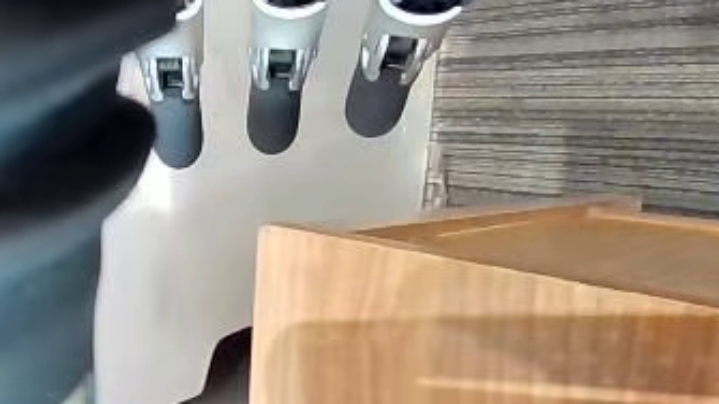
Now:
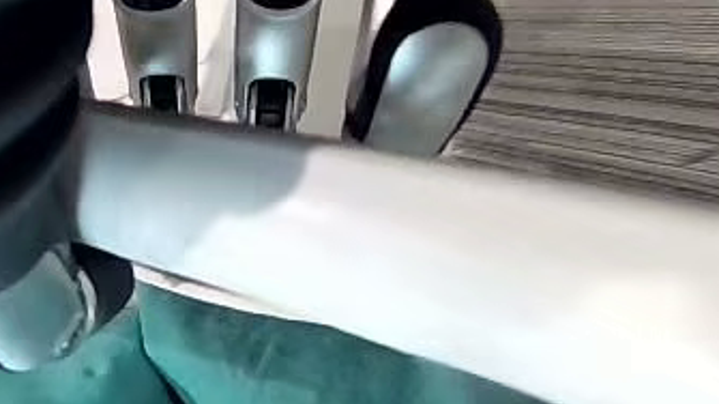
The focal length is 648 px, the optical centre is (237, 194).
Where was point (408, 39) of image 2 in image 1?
moved
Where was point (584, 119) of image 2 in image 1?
[600, 62]
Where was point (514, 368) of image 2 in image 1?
out of view
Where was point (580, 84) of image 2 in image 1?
[586, 22]
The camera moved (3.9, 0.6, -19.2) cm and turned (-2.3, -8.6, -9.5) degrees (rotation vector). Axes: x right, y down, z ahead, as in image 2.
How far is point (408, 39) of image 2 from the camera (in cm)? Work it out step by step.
Same point in image 1: it moved, so can't triangulate
Depth ≈ 10.2 cm
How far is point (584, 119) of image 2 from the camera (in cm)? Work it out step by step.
Same point in image 1: (600, 62)
Lens distortion: small
Without the rotation = (600, 62) rotated by (2.3, 8.6, 9.5) degrees = (766, 97)
Disparity in x = 766 − 584 = 182 px
Pixels from centre = 766 − 237 = 529 px
Depth = (focal length × move right − pixels from centre × move ahead) ÷ disparity = (648 × 3.9 − 529 × (-19.2)) ÷ 182 = (2527.2 − (-10156.8)) ÷ 182 = 12684 ÷ 182 = 69.7 cm
